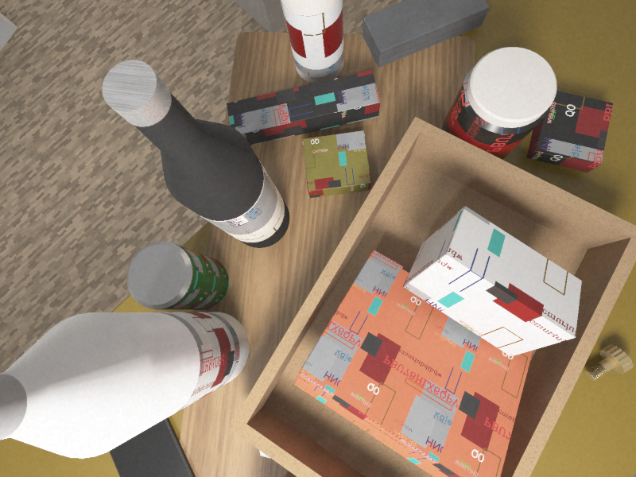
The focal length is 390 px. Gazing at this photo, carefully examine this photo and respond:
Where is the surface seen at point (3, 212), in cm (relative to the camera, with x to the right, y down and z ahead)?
(-122.9, -10.1, 151.0)

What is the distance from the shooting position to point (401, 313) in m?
0.390

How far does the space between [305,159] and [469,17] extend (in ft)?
0.915

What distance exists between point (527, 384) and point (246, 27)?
5.327 ft

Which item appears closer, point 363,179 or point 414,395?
point 414,395

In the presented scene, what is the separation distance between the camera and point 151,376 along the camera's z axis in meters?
0.242

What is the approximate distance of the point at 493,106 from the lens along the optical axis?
1.199 ft

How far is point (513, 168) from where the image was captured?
1.334ft

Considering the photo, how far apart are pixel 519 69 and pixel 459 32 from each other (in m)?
0.185

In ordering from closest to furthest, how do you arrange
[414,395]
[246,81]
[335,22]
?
[414,395]
[335,22]
[246,81]

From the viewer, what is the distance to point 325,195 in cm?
49.5

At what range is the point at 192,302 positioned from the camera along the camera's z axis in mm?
401

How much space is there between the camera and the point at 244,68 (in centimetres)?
54.1

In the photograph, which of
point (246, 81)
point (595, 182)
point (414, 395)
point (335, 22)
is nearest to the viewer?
point (414, 395)

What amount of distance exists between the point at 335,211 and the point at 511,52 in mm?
249

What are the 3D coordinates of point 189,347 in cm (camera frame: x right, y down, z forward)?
(-10.2, 8.6, 30.6)

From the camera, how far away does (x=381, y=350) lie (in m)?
0.366

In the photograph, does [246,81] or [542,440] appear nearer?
[542,440]

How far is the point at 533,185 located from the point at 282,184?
0.289m

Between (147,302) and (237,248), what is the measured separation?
5.87 inches

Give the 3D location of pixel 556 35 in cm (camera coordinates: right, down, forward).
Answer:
(31.5, -26.9, 51.2)

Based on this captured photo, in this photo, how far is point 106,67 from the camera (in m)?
1.593
